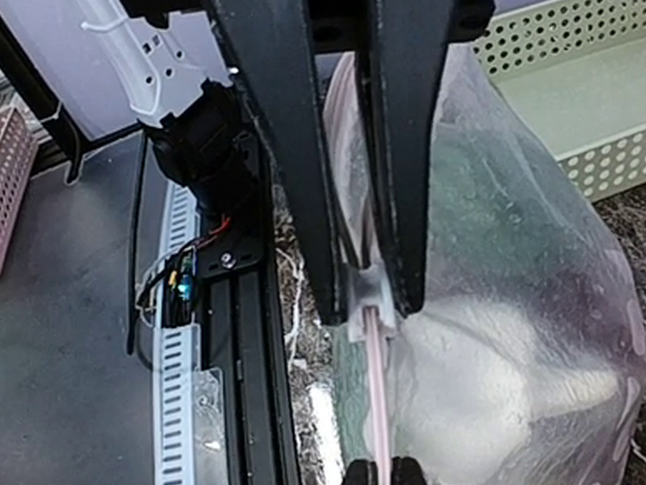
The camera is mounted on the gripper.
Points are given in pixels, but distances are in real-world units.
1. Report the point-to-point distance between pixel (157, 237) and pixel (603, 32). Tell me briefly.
The 3D distance between pixel (157, 237) and pixel (603, 32) comes to 21 inches.
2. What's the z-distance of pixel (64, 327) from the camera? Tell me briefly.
Along the camera's viewing axis, pixel (64, 327) is 23 inches out.
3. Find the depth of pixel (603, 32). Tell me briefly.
The camera depth at pixel (603, 32) is 21 inches.
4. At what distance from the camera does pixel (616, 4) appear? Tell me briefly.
The depth of pixel (616, 4) is 20 inches.
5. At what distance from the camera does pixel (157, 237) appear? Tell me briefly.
The camera is separated from pixel (157, 237) by 24 inches.
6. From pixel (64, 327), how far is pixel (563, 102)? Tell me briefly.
As the crow flies, pixel (64, 327) to pixel (563, 102) is 23 inches.
